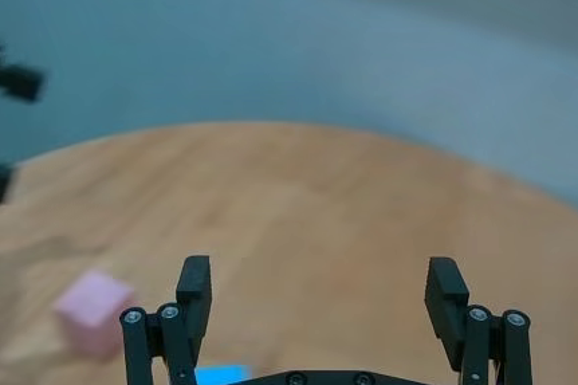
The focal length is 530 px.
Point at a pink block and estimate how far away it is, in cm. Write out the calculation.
Pixel: (91, 303)
Opposite edges: (81, 351), (101, 272)
Apparent size = √((101 - 81)² + (351 - 272)²) = 81 px
Physical size ≈ 4.2 cm
Distance from the camera = focal length × physical size / apparent size = 530 × 4.2 / 81 = 27.5 cm
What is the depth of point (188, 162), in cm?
45.1
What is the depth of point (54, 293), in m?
0.324
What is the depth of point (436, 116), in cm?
47.9
